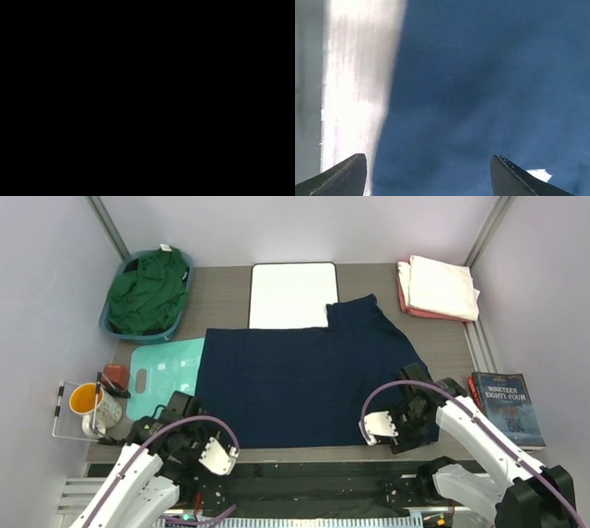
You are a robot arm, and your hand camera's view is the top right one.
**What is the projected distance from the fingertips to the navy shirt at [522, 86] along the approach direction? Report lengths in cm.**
6.3

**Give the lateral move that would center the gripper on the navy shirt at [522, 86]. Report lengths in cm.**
right by 6.6

